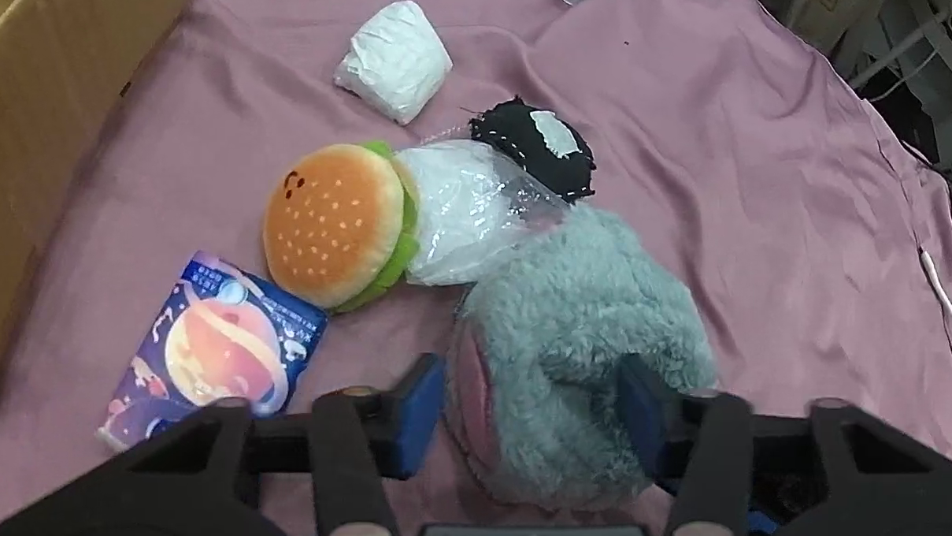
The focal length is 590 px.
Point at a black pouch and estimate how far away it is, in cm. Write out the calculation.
Location: (538, 154)
Edge pixels: (487, 109), (591, 179)
Size in the image = sqrt((591 - 487)**2 + (179 - 109)**2) = 125 px
True size ~ 5.5 cm
Depth = focal length * true size / size in the image = 590 * 5.5 / 125 = 26.0 cm
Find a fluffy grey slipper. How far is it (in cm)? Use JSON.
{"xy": [579, 331], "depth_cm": 14.8}
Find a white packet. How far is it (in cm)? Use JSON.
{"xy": [393, 70], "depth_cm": 23.7}
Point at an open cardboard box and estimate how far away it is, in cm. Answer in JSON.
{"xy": [67, 15], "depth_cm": 12.2}
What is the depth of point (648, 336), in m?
0.15
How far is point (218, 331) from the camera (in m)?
0.16
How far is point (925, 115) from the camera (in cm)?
93.6
